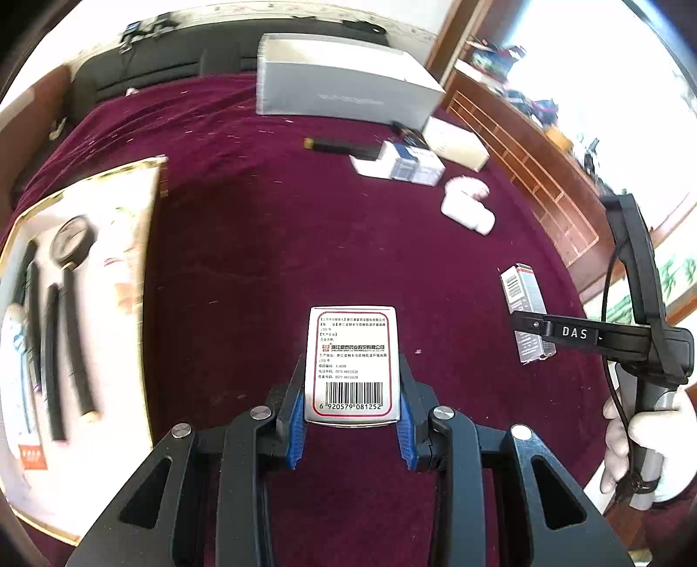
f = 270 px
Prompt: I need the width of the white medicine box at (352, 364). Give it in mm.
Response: 34 mm

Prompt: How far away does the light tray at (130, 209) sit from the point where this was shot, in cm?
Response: 16.7 cm

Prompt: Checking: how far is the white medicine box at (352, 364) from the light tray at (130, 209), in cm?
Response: 23.1 cm

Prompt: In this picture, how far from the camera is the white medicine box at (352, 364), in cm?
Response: 9.3 cm

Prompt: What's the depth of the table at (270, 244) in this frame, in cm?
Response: 21.8 cm

